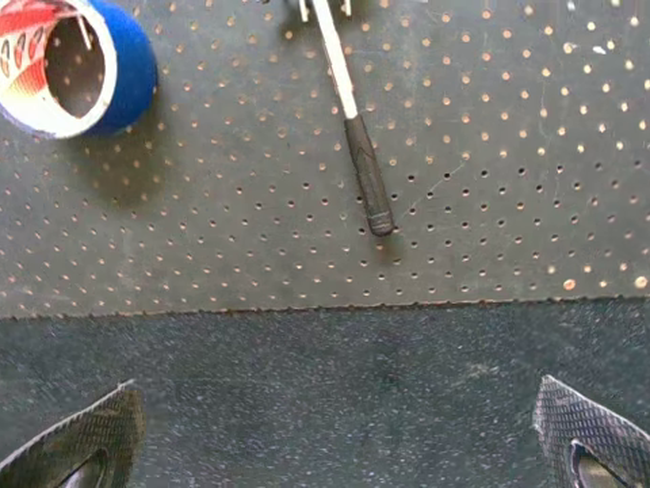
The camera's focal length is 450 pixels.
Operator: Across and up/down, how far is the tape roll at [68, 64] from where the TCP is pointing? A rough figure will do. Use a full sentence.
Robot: Aiming the tool tip at the tape roll at [68, 64] without moving forward requires 20 cm left and 4 cm up.
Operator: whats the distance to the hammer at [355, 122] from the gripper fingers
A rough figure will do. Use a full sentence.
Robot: The gap between the jaw tips and the hammer at [355, 122] is about 23 cm.
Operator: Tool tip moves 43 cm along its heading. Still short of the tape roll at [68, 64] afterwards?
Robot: Nope.
